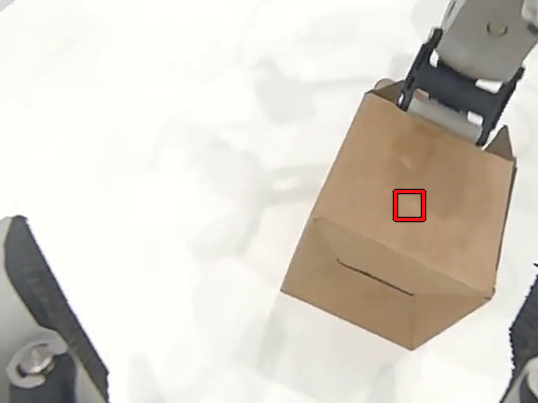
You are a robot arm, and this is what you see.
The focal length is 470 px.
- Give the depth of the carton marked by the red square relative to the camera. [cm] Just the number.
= 20.2
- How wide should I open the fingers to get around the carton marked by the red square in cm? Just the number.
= 8.1
